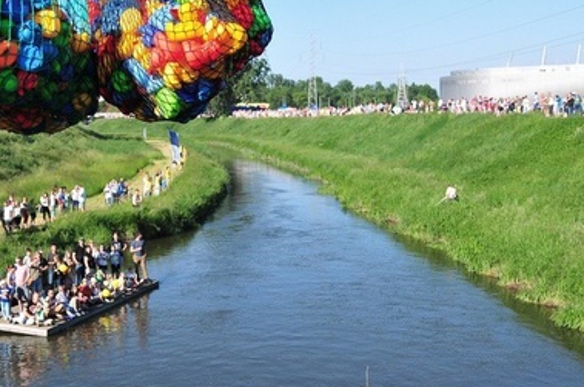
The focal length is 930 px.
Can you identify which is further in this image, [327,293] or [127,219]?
[127,219]

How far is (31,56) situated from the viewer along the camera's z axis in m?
3.62

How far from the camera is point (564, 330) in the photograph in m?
22.8

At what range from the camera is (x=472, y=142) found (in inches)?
2037

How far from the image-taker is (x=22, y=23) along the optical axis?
360 centimetres

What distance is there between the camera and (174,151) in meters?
50.9

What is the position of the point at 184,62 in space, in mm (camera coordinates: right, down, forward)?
(-458, -556, 3945)

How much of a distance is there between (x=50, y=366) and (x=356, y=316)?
781 centimetres

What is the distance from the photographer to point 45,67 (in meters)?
3.71

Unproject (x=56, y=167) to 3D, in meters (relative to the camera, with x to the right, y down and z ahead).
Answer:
(-12.45, -1.39, 48.94)

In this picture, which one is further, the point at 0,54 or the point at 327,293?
the point at 327,293

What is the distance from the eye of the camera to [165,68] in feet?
13.1

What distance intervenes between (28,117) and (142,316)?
20811mm

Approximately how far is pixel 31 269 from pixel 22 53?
2098 cm

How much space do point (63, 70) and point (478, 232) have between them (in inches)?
1156

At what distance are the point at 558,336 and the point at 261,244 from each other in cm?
1443

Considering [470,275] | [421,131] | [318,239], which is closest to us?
[470,275]

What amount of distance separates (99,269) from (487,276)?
11702mm

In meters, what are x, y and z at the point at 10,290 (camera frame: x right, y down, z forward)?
(-7.02, 2.41, 23.05)

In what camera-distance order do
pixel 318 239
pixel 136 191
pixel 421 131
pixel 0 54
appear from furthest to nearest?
pixel 421 131, pixel 136 191, pixel 318 239, pixel 0 54

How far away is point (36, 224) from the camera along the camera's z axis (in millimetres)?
31713

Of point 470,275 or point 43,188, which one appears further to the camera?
point 43,188

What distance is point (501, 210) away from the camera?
3496cm
